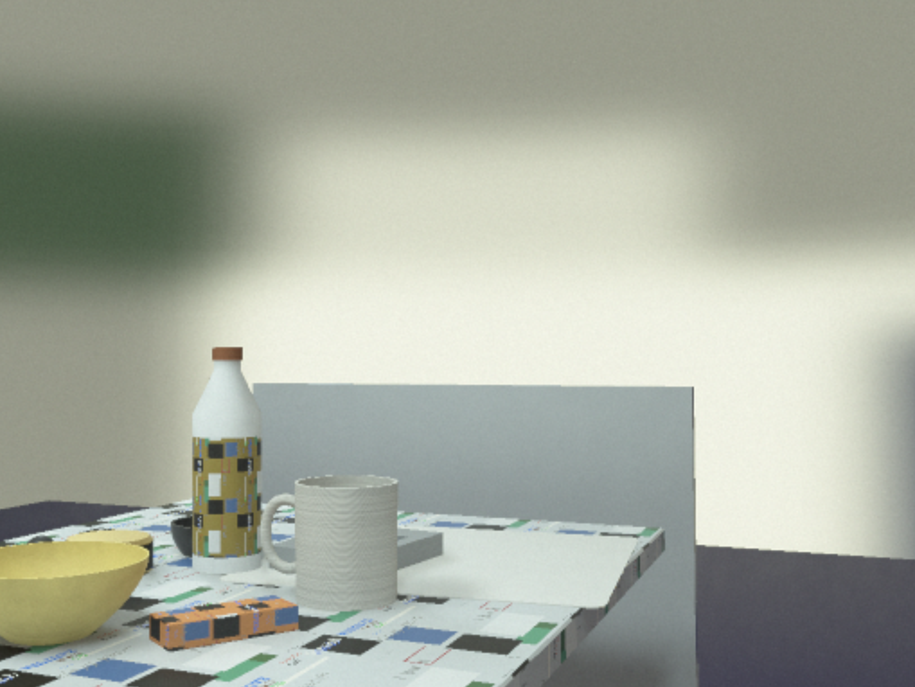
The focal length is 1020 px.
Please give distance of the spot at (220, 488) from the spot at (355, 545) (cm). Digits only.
20.0
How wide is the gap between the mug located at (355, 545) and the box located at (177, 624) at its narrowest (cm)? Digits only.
4.0
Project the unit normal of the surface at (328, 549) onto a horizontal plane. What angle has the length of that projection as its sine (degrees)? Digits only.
89
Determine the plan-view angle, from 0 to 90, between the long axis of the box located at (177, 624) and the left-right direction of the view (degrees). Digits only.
37
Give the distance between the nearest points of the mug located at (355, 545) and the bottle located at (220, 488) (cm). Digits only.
9.1
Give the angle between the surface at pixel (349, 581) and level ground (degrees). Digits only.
89
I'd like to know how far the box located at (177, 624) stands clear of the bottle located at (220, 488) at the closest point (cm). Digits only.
17.6
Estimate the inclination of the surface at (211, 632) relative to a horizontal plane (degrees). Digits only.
90
